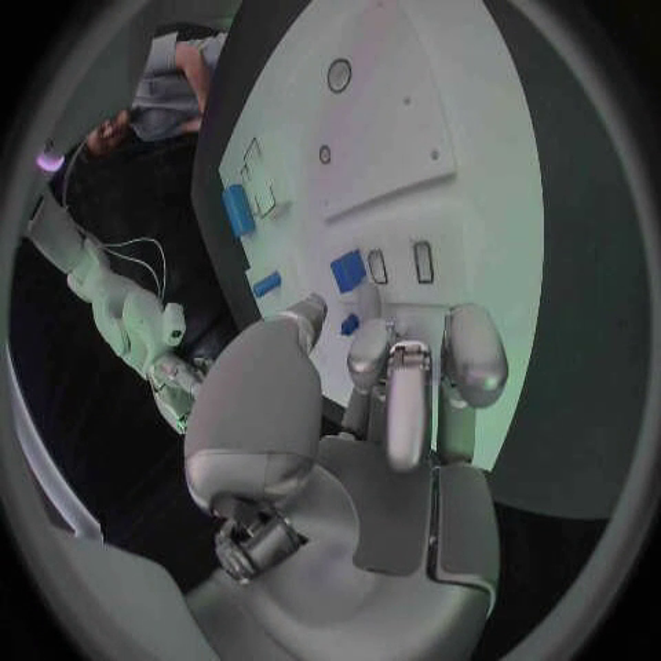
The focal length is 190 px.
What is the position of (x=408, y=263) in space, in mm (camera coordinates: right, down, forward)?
(52, -37, 121)

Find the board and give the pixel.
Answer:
(467, 124)

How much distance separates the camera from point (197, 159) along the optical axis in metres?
0.302

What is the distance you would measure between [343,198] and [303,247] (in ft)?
0.235

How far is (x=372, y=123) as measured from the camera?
0.091 m

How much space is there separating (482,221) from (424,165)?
1.69 inches

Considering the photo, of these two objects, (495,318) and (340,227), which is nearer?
(495,318)

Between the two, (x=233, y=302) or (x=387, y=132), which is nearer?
(x=387, y=132)

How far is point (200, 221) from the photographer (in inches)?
16.52

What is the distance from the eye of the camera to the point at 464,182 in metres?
0.079

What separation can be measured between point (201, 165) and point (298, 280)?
37.0 cm

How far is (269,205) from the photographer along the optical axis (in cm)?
17.4

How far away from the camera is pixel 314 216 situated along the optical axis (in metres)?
0.163

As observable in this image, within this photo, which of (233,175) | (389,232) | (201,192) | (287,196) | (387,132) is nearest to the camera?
(387,132)

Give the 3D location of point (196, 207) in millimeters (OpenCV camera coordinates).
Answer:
(-390, -283, 408)

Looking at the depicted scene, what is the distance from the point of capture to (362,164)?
0.109 meters

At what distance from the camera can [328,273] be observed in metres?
0.180

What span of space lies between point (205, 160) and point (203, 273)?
348 mm
